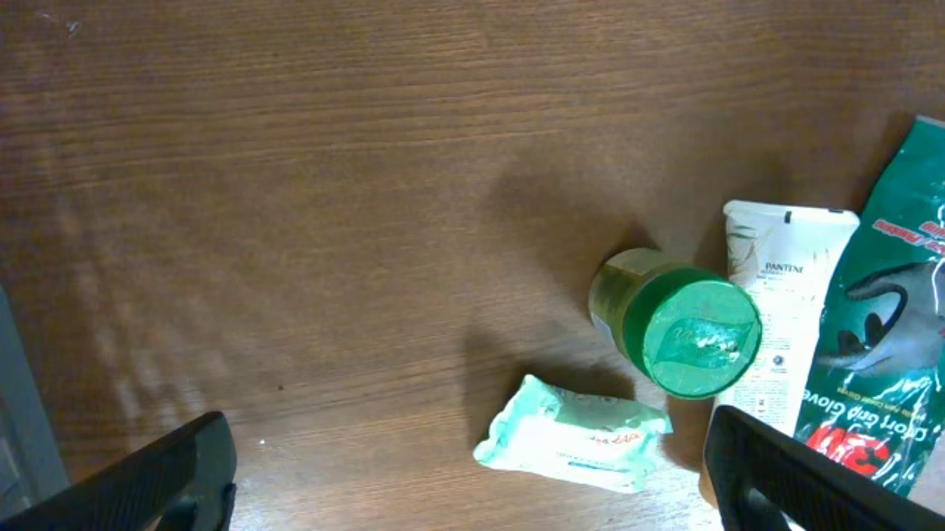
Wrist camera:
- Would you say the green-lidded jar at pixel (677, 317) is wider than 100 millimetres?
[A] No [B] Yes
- [A] No
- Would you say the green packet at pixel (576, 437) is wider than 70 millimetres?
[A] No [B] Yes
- [A] No
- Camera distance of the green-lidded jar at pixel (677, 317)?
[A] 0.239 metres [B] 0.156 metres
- [A] 0.239 metres
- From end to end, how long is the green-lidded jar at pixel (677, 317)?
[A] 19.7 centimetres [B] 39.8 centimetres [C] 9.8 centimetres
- [C] 9.8 centimetres
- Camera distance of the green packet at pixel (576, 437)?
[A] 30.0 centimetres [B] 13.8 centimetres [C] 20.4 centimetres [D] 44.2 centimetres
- [A] 30.0 centimetres
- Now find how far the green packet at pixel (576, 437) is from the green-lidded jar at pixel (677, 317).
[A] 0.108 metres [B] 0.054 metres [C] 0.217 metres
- [A] 0.108 metres
